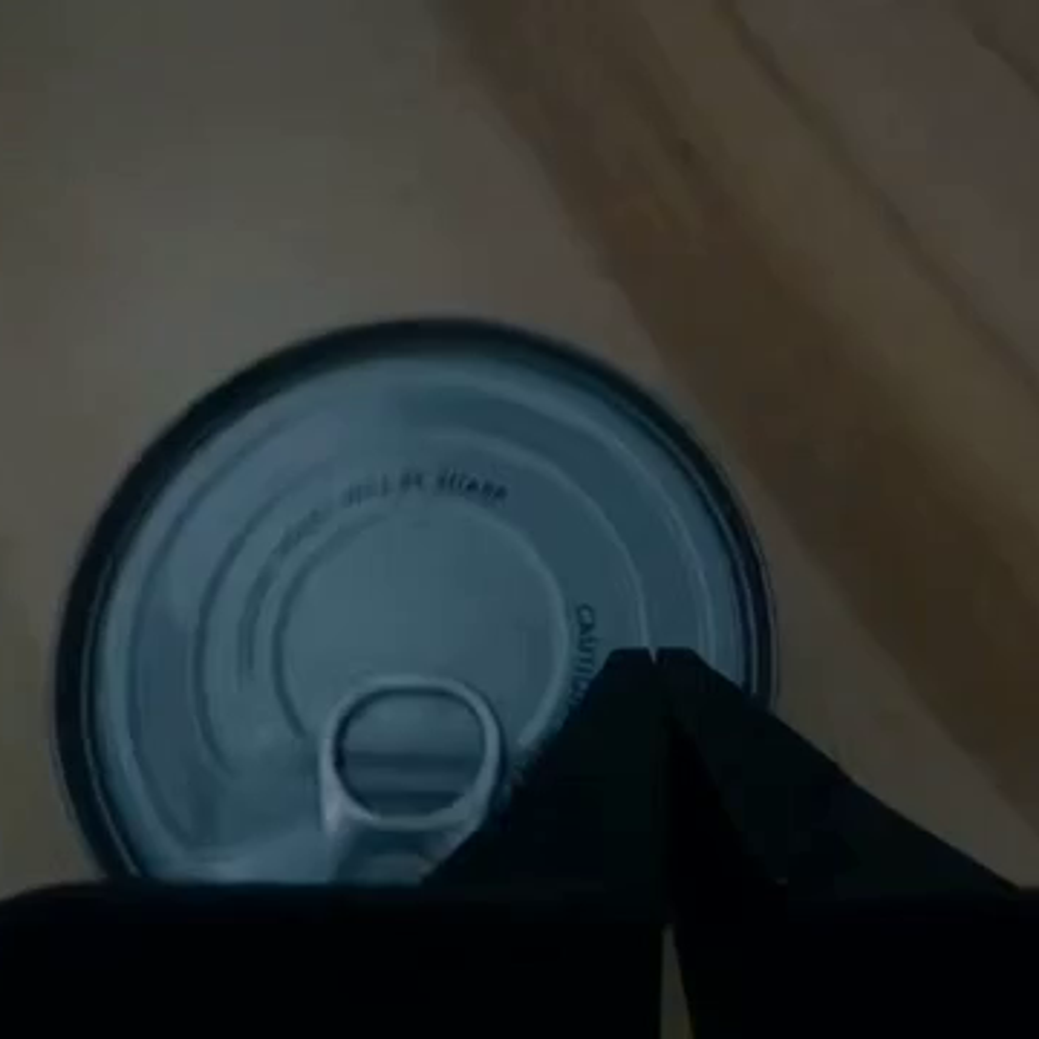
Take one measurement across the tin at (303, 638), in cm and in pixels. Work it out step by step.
Actual span ~ 8.7 cm
Edges: (59, 763), (690, 442)
Span in pixels = sqrt((690 - 59)**2 + (763 - 442)**2) = 708 px
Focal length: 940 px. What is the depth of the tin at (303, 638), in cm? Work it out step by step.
Depth = focal length * actual span / span in pixels = 940 * 8.7 / 708 = 11.6 cm
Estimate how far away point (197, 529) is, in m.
0.119
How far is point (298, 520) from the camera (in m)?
0.119
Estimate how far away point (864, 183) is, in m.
0.156
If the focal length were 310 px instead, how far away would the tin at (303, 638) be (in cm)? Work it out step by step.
Depth = focal length * actual span / span in pixels = 310 * 8.7 / 708 = 3.8 cm
